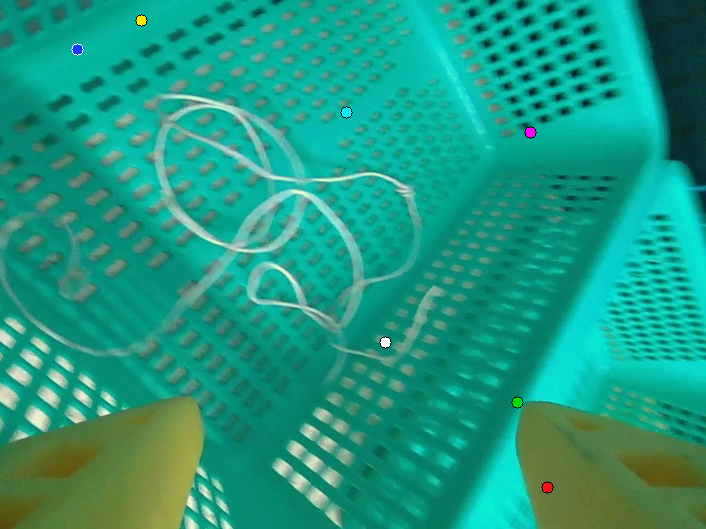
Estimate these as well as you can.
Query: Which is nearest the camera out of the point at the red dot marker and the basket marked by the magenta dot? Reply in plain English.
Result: I'd say the point at the red dot marker.
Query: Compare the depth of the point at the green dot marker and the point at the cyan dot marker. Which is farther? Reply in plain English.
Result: The point at the cyan dot marker is the more distant one.
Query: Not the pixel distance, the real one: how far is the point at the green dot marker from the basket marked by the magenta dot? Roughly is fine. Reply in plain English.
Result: About 205 millimeters apart.
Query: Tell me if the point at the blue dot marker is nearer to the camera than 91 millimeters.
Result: no
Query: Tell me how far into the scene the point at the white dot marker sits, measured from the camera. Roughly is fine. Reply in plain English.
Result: 246 millimeters, roughly.
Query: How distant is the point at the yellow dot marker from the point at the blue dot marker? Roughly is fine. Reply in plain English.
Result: Roughly 31 millimeters in a straight line.
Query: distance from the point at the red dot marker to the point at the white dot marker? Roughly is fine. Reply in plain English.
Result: Looks like 166 millimeters.
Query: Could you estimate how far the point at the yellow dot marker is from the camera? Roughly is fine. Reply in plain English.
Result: The depth is 181 millimeters.
